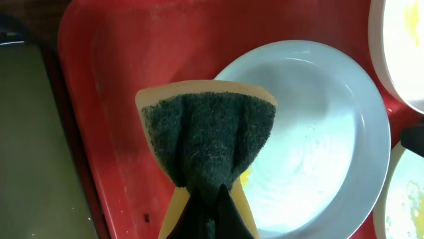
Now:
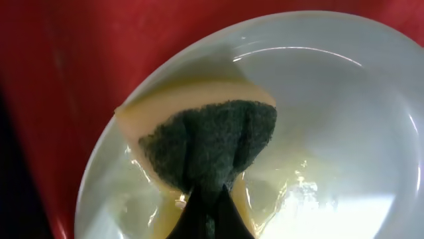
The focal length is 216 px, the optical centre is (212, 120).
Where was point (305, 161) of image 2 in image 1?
hidden
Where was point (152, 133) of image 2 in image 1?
moved
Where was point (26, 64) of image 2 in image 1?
[84, 89]
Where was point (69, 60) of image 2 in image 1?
[107, 86]
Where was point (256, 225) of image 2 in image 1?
hidden
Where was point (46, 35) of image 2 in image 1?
[95, 73]
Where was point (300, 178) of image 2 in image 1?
hidden
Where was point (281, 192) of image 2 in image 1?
hidden
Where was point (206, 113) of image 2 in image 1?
moved
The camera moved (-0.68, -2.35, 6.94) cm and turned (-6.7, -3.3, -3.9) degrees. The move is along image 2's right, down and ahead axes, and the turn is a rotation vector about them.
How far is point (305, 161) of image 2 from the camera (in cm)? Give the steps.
Same point in image 1: hidden, so can't triangulate
Estimated depth ≈ 10.7 cm
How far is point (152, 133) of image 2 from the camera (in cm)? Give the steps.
Same point in image 1: it moved, so can't triangulate
Estimated depth ≈ 8.5 cm
